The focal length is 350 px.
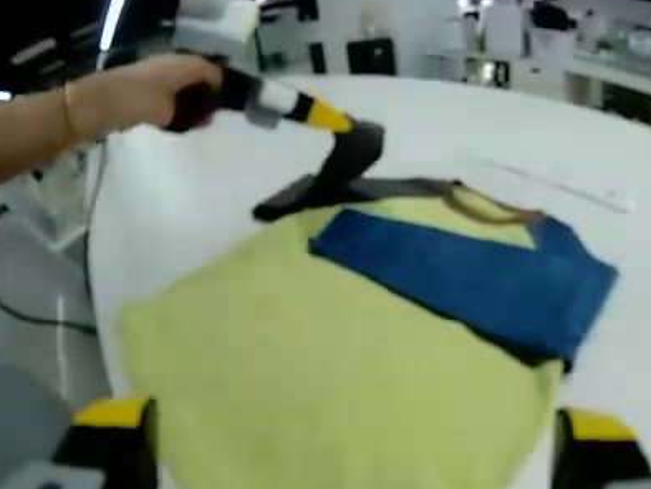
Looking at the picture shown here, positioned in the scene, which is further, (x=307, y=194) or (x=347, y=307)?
(x=307, y=194)

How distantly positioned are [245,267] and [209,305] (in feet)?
0.203

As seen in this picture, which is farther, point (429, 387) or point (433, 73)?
point (433, 73)

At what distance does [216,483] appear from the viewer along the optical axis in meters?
0.179

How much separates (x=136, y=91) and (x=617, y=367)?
428mm

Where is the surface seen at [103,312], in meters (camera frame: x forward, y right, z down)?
(0.345, -0.263, 0.079)

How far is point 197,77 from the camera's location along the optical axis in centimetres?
24.8

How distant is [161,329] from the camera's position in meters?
0.308

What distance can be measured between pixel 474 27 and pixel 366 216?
8.489 feet

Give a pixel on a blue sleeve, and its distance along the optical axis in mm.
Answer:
(467, 280), 290 mm

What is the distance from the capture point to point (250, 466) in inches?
7.42

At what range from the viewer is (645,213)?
329 millimetres

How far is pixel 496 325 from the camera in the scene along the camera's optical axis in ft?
0.794

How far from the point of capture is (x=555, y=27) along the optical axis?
9.186ft

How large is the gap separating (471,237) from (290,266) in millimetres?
191

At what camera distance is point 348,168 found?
365mm

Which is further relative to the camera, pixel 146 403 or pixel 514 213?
pixel 514 213

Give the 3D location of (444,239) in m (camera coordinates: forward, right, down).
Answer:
(0.345, 0.123, -0.005)
